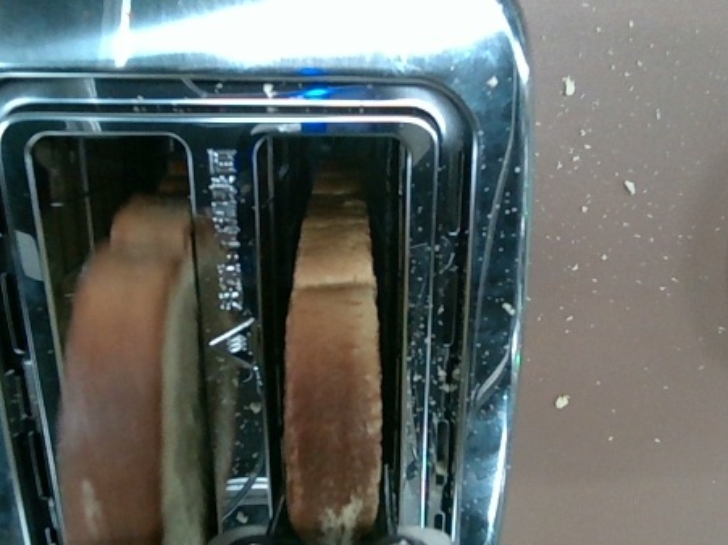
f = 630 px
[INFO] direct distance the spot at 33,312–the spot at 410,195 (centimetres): 10
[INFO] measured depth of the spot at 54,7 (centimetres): 13
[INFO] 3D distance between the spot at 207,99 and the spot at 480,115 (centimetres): 6
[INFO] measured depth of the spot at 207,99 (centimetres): 14
